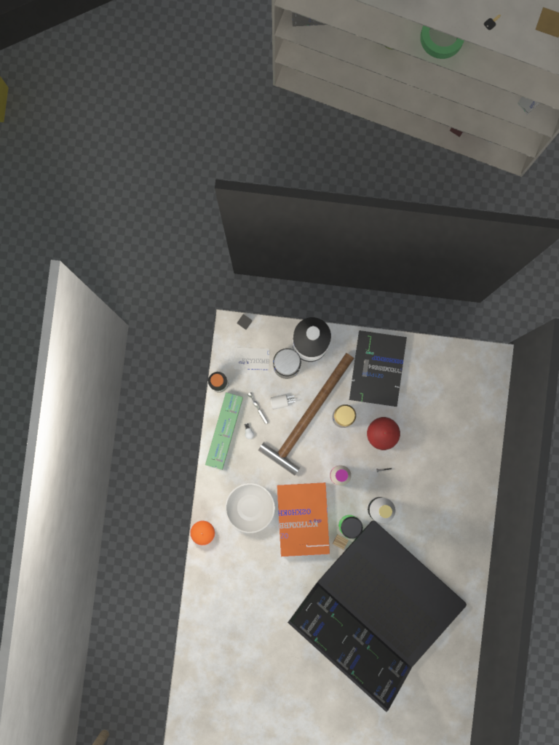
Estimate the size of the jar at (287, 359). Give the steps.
Real size ≈ 7.2 cm
Edge pixels: (287, 348), (287, 378)
Size in pixels = 378 − 348 = 30 px
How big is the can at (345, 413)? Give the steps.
Real size ≈ 5.7 cm
Edge pixels: (335, 424), (352, 407)
Size in pixels = √((352 − 335)² + (424 − 407)²) = 24 px
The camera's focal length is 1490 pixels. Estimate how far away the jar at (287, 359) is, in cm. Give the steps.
Distance from the camera = focal length × real size ÷ size in pixels = 1490 × 7.2 ÷ 30 = 357.6 cm
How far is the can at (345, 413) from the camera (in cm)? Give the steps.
Distance from the camera = focal length × real size ÷ size in pixels = 1490 × 5.7 ÷ 24 = 353.9 cm
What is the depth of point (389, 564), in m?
3.642
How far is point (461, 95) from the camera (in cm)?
411.5
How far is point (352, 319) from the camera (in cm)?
462.7
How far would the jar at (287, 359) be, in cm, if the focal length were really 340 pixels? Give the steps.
Distance from the camera = focal length × real size ÷ size in pixels = 340 × 7.2 ÷ 30 = 81.6 cm
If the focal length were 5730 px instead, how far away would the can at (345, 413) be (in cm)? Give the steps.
Distance from the camera = focal length × real size ÷ size in pixels = 5730 × 5.7 ÷ 24 = 1360.9 cm
